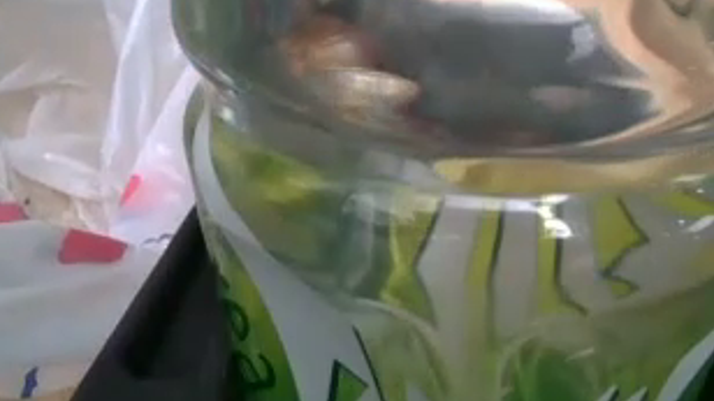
Q: what depth is the spot at pixel [19, 112] at
Answer in mm. Roughly is fine.
A: around 332 millimetres
Q: camera to the spot at pixel [107, 172] distance pls
Answer in mm. Roughly is fine.
A: around 301 millimetres
Q: Say the depth of the spot at pixel [110, 207]. Answer in mm. Roughly is fine.
A: around 297 millimetres
Q: Quick one: depth of the spot at pixel [84, 110]? Answer in mm. Roughly is fine.
A: around 322 millimetres
Q: Where along the depth axis is the spot at pixel [93, 147], counting from the camera? Answer in mm. Roughly is fine.
A: around 316 millimetres
